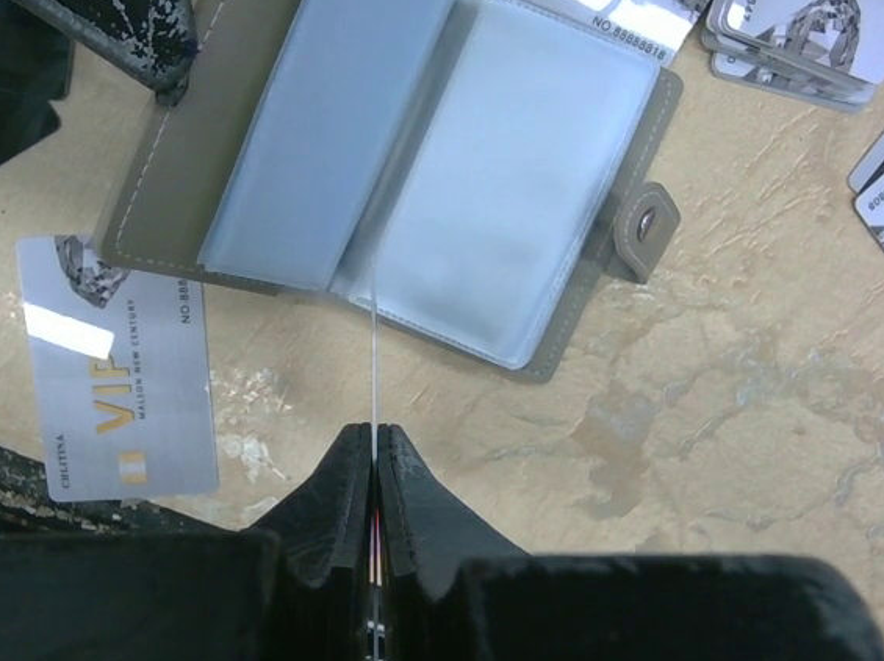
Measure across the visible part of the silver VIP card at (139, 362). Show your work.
Physical span: about 5.3 cm
Edges: (34, 372), (205, 357)
Apparent span = sqrt((205 - 34)^2 + (372 - 357)^2) = 172 px
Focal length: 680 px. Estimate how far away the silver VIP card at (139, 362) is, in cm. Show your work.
Distance from the camera = focal length * physical span / apparent span = 680 * 5.3 / 172 = 21.0 cm
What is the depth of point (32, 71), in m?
0.19
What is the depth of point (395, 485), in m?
0.10
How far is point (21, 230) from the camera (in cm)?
20.2
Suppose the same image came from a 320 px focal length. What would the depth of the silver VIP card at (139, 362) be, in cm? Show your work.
Distance from the camera = focal length * physical span / apparent span = 320 * 5.3 / 172 = 9.9 cm
